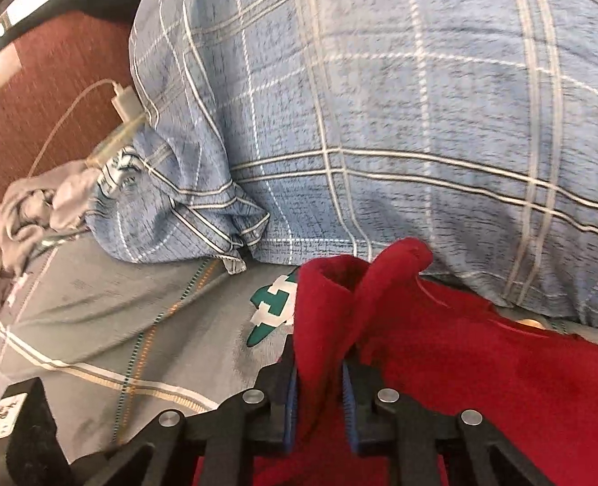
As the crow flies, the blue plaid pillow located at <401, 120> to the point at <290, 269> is 18.0 cm.
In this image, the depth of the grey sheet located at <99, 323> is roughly 22.5 cm.
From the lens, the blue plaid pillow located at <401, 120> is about 15.6 cm away.
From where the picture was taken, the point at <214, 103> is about 24.1 cm away.
